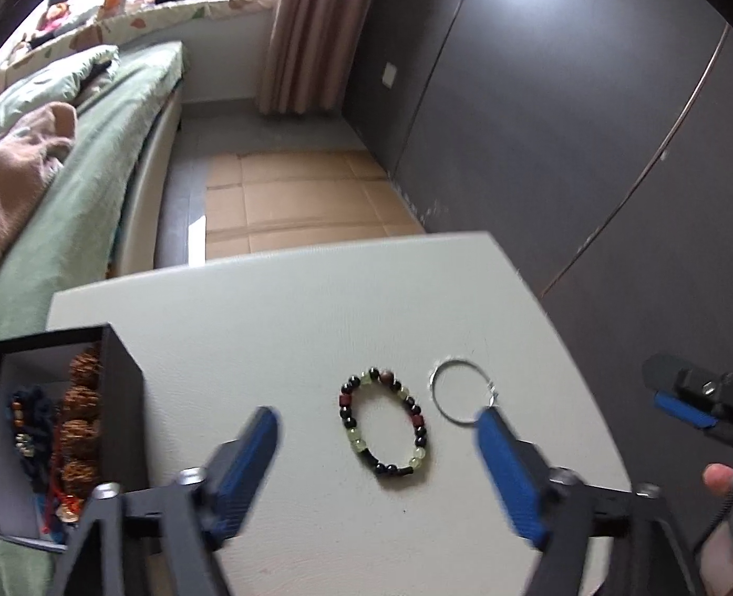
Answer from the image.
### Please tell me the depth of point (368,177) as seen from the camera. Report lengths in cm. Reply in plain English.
120.1 cm from the camera.

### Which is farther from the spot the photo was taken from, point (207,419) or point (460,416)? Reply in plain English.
Point (460,416), it's more distant.

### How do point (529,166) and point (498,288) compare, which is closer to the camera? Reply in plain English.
It's point (498,288).

